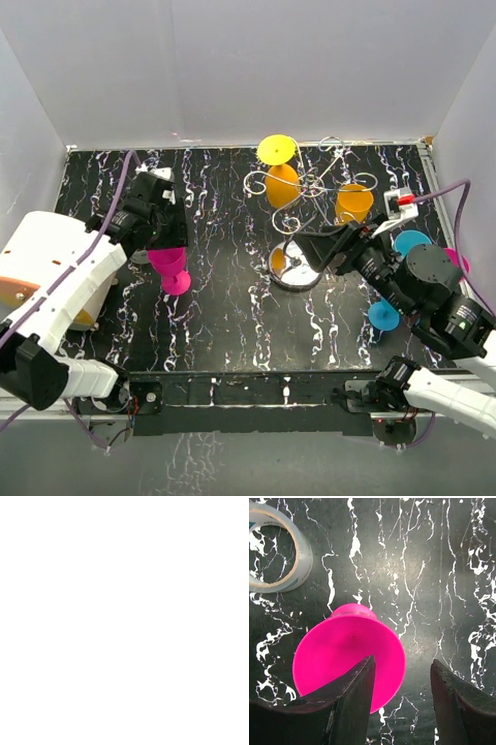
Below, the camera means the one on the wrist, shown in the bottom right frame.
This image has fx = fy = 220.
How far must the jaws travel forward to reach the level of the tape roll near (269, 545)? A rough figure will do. 18 centimetres
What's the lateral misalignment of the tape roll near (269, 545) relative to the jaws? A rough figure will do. left 17 centimetres
